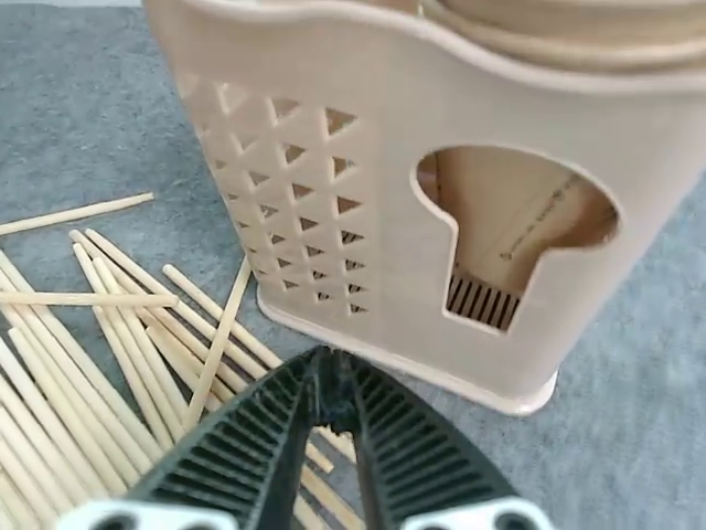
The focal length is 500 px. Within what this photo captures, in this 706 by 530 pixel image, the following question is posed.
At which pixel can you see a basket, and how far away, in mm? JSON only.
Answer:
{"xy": [332, 133], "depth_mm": 128}

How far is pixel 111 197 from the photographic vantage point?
0.289 metres

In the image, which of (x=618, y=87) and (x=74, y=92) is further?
(x=74, y=92)

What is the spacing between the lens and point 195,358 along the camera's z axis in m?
0.222

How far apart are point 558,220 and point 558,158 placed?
0.025 meters

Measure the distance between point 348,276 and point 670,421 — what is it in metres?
0.144

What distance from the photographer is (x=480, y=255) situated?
0.494ft

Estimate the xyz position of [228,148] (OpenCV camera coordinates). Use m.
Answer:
(-0.042, -0.036, 0.152)

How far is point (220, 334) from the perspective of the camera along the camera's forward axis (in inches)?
8.92

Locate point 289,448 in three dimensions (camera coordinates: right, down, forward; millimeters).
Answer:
(-15, 35, 96)

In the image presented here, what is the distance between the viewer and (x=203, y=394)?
0.209 m

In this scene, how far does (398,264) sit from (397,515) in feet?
0.303

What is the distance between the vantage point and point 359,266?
0.173 meters

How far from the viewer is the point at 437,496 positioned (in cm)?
8.0

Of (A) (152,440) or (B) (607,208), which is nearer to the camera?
(B) (607,208)

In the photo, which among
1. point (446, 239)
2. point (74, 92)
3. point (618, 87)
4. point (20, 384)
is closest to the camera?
point (618, 87)

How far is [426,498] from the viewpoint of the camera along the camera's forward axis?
0.262ft

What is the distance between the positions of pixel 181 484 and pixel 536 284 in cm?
10.1
